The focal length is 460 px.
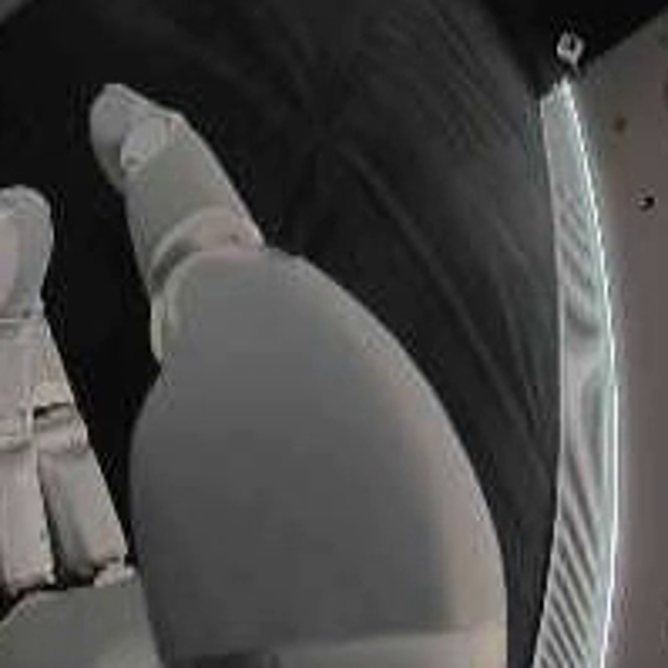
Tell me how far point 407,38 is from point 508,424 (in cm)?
103.7

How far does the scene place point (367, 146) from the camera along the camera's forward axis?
3.767 ft

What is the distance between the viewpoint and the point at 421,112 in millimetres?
1410

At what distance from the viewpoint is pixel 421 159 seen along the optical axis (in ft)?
4.371

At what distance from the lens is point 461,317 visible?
1.302 metres

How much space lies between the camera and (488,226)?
157.7cm

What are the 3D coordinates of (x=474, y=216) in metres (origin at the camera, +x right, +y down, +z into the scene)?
(0.474, -0.294, 1.509)

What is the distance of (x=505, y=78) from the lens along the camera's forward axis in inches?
86.74

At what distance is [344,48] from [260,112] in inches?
17.05

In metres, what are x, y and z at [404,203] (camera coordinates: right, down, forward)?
(0.193, -0.266, 1.209)

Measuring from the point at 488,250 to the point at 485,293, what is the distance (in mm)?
154

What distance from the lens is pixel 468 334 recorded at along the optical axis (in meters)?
1.315

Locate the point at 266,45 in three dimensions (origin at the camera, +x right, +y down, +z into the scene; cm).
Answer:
(-12.1, -53.0, 97.2)

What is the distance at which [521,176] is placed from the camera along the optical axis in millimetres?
1986

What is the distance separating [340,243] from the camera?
3.238 feet

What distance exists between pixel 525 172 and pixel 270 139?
5.035 ft

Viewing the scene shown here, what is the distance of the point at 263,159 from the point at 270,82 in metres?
0.180
